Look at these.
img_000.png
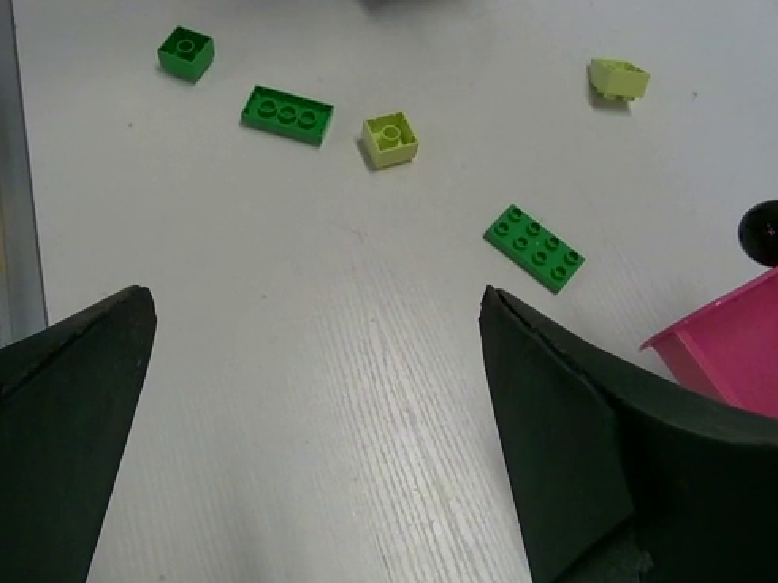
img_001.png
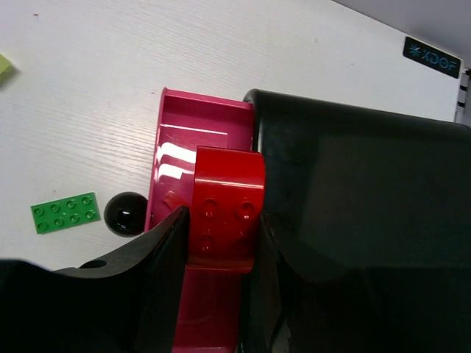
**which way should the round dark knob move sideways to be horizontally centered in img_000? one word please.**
left

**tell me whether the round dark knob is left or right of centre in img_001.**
left

